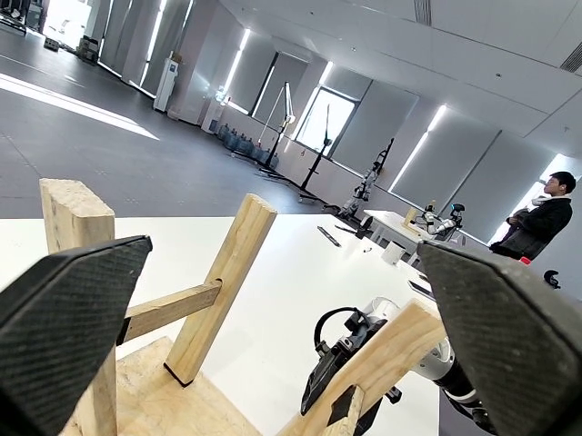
the surface at x=213, y=418 depth value	28.1 cm.
d(the surface at x=450, y=393, the surface at x=217, y=225)	58.6 cm.
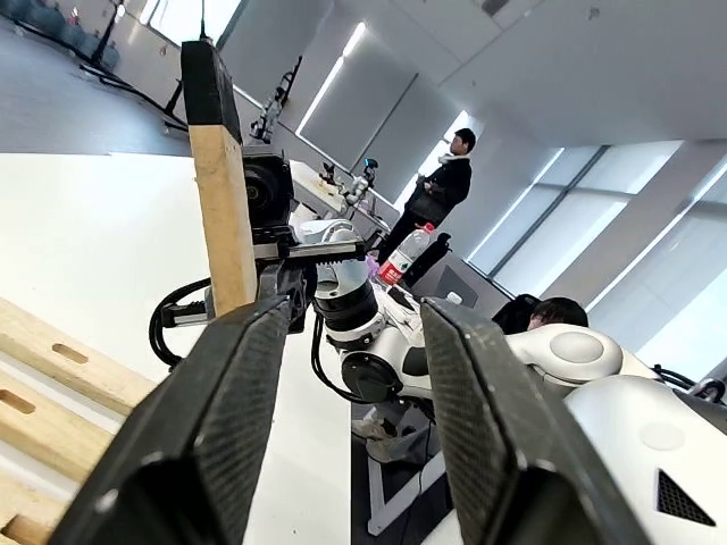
the surface at x=627, y=522 depth value	7.1 cm.
d(the surface at x=644, y=416, the surface at x=352, y=301)	23.5 cm.
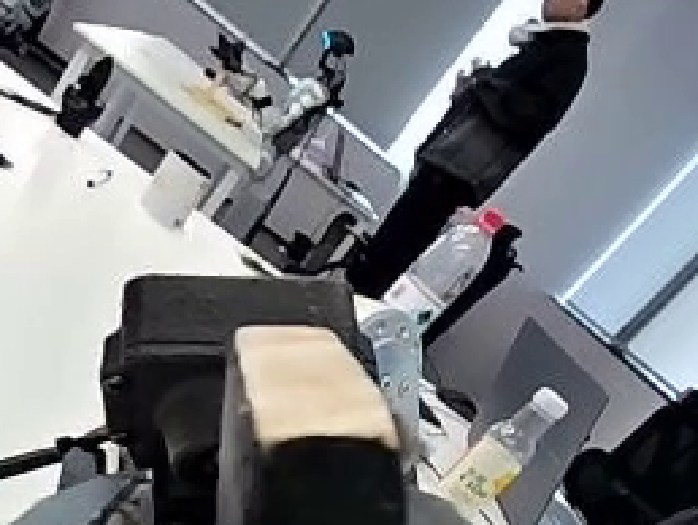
the surface at x=326, y=355 depth value	7.6 cm.
d(the surface at x=328, y=455, the surface at x=377, y=450)	0.4 cm.
